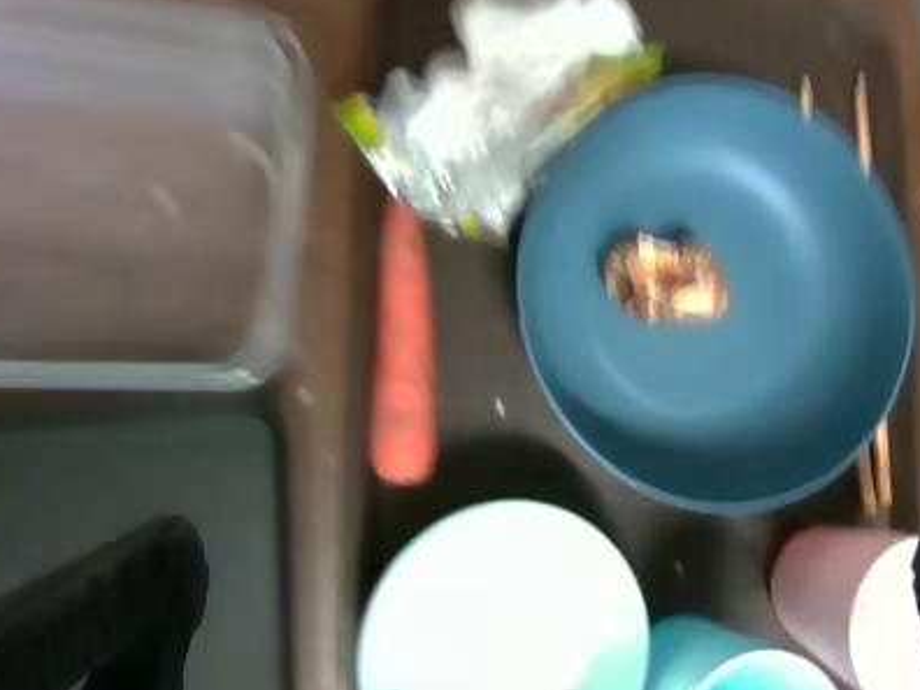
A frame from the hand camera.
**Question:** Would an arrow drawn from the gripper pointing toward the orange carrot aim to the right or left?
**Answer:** left

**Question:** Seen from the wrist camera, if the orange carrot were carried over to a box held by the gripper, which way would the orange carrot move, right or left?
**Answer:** right

